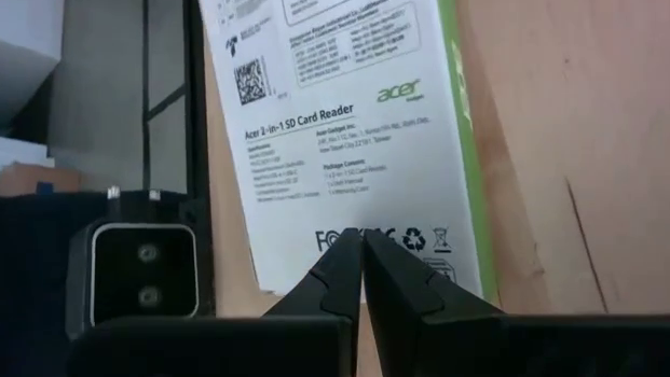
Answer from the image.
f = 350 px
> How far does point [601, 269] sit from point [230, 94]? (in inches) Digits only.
4.8
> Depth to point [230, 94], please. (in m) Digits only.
0.129
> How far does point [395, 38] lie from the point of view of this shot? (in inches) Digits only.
3.7
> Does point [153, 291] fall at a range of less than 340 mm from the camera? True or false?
true
